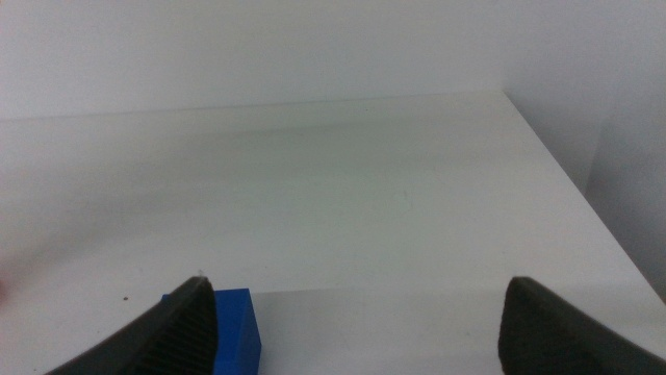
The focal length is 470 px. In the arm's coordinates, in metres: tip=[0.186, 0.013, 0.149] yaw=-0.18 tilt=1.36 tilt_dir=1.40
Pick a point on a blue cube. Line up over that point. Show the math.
Blue cube: pixel (234, 328)
Where the gripper would land: below the picture
Offset right in the picture ≈ -0.063 m
Offset up in the picture ≈ 0.090 m
Picture right, in the arm's axes = (cos(yaw), sin(yaw)) = (cos(-0.18), sin(-0.18)) = (0.984, -0.179)
Picture up, in the arm's axes = (-sin(yaw), cos(yaw)) = (0.179, 0.984)
Move = offset right × picture right + offset up × picture up = -0.063 × (0.984, -0.179) + 0.090 × (0.179, 0.984) = (-0.046, 0.100) m
Goal = tip + move = (0.186, 0.013) + (-0.046, 0.100) = (0.140, 0.113) m
Distance to move = √((-0.046)² + 0.100²) = 0.110 m
Lined up before moving (within 0.02 m)? 0.110 ≥ 0.02, so no
